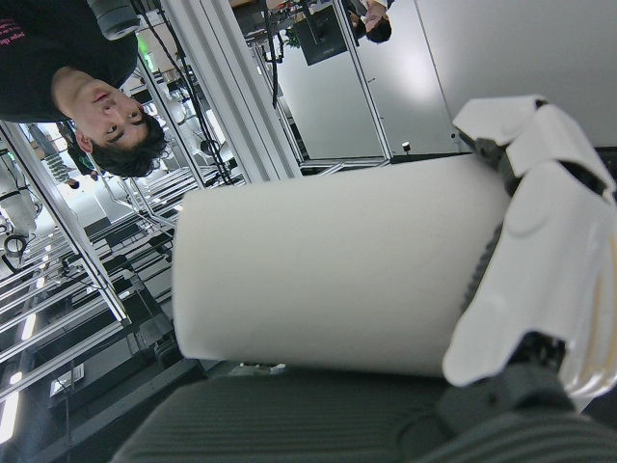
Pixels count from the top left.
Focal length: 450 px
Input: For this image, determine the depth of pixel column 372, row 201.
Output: The depth is 12.4 centimetres.
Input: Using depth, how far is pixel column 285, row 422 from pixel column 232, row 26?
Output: My estimate is 47.4 centimetres.
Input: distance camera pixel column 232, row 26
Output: Estimated at 48.7 centimetres.
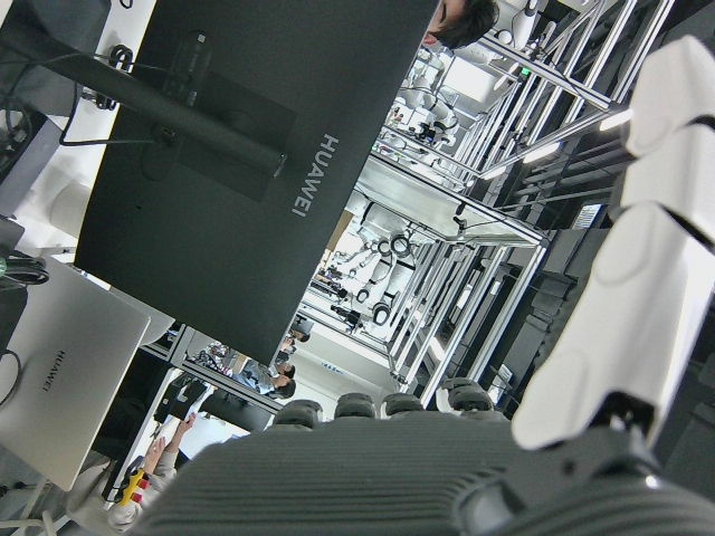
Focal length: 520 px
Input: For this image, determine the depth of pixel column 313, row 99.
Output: The depth is 63.2 centimetres.
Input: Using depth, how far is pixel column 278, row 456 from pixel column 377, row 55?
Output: My estimate is 58.9 centimetres.
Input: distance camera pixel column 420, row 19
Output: Estimated at 60.8 centimetres.
